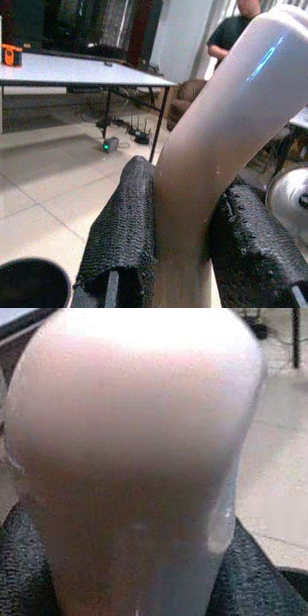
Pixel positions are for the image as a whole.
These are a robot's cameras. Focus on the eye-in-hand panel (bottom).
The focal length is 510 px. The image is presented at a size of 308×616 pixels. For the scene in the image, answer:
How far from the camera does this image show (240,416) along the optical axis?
0.209ft

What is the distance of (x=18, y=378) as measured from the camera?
0.063m

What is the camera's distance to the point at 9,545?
0.221ft

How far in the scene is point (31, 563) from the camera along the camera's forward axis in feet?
0.210

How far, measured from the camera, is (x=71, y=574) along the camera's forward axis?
0.057m

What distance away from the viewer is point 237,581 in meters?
0.068

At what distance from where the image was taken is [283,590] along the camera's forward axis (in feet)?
0.227

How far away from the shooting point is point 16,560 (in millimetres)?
64
